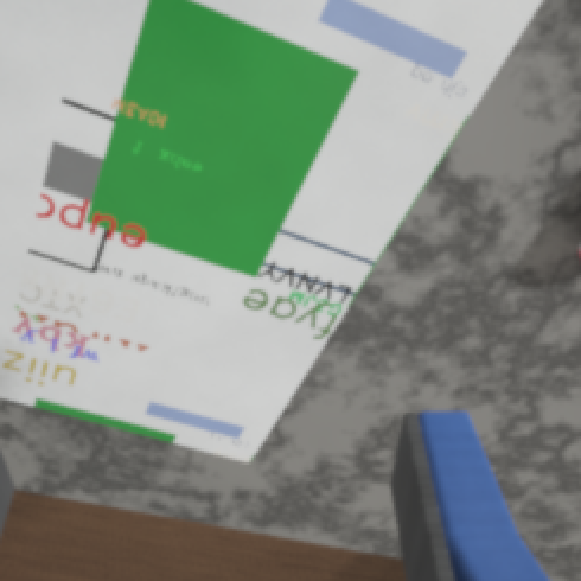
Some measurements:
<question>Work out how far the book at (171, 74) is from the camera's viewpoint.
(a) 19.3 centimetres
(b) 39.9 centimetres</question>
<answer>(a) 19.3 centimetres</answer>
<question>What's the depth of point (245, 100) in this frame?
(a) 19.8 centimetres
(b) 53.3 centimetres
(c) 12.1 centimetres
(d) 32.5 centimetres</question>
<answer>(a) 19.8 centimetres</answer>
<question>distance the book at (171, 74) and point (323, 447)
(a) 19.7 centimetres
(b) 6.3 centimetres
(c) 34.8 centimetres
(d) 11.1 centimetres</question>
<answer>(a) 19.7 centimetres</answer>
